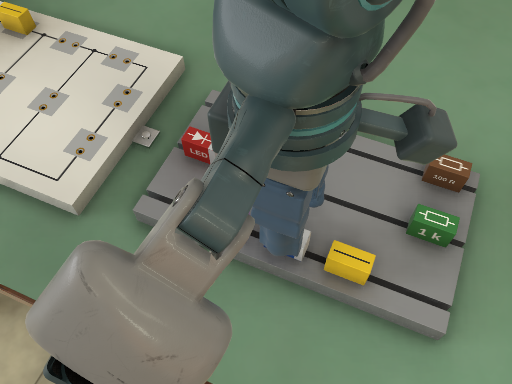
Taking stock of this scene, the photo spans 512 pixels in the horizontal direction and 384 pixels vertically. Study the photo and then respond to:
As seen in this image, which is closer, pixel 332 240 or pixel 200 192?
pixel 200 192

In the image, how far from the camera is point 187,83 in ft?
1.802

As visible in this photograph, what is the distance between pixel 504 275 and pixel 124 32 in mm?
514

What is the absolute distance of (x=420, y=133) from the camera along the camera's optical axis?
0.236 metres

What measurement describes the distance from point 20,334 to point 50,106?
0.887m

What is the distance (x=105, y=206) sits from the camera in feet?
1.510

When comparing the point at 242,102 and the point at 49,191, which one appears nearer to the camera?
the point at 242,102

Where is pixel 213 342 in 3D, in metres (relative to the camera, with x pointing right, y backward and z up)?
(-0.016, -0.171, -0.055)

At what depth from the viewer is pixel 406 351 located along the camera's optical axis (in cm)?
38.3

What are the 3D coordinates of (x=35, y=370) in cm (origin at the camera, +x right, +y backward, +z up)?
(-53.3, -112.7, -43.1)

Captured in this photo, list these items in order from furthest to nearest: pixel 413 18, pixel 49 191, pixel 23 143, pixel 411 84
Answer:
pixel 411 84 > pixel 23 143 > pixel 49 191 > pixel 413 18

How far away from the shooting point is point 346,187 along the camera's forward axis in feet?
1.461

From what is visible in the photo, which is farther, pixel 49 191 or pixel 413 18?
pixel 49 191

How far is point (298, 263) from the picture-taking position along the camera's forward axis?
0.404 m

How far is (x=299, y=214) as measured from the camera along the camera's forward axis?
286 mm

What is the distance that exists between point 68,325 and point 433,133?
0.610 ft

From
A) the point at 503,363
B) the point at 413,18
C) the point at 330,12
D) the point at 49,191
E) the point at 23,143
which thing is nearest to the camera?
the point at 330,12

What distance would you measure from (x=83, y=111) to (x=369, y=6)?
1.362 ft

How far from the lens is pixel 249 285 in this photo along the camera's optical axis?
0.415 m

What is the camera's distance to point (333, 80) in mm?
183

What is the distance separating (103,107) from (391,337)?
368mm

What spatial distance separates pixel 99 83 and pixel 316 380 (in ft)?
1.257

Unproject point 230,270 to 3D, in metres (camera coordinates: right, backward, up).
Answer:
(-0.023, -0.423, -0.071)
